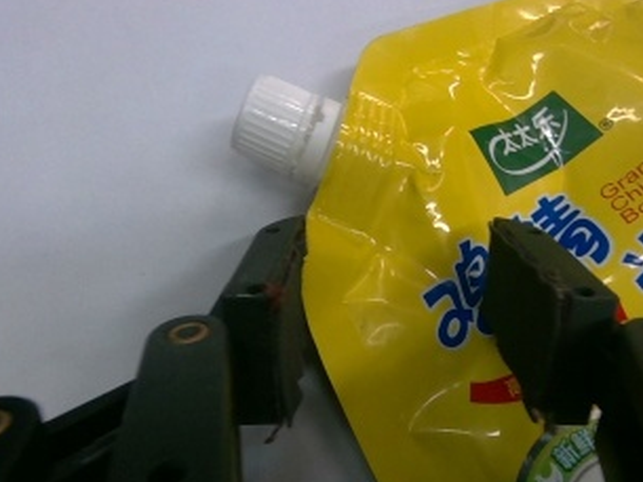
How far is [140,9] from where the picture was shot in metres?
0.140

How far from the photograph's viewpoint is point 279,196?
0.117 m

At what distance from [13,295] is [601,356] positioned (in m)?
0.117

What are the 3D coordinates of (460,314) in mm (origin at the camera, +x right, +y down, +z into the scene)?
(26, 14, 85)

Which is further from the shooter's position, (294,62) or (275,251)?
(294,62)

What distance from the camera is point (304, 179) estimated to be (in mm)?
110

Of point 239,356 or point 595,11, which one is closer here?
point 239,356

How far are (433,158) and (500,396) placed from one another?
4.8cm

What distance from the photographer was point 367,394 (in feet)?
0.261

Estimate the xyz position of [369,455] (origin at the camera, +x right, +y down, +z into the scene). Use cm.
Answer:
(0.8, 3.7, 7.7)

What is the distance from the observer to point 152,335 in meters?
0.066

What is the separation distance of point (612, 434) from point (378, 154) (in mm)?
62

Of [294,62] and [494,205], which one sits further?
[294,62]

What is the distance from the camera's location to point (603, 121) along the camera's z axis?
0.099 metres

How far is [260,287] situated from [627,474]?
0.187 feet

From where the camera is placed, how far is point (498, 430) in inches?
2.97

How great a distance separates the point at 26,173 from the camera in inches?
4.62

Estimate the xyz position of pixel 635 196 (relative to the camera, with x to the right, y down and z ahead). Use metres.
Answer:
(0.066, -0.009, 0.091)

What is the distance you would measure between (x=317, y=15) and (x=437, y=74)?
56mm

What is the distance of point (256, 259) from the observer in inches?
3.07

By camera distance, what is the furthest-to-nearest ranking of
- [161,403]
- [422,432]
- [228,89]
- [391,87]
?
[228,89] → [391,87] → [422,432] → [161,403]

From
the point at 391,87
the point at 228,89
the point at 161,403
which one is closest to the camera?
the point at 161,403

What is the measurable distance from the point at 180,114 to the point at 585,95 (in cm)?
10.2
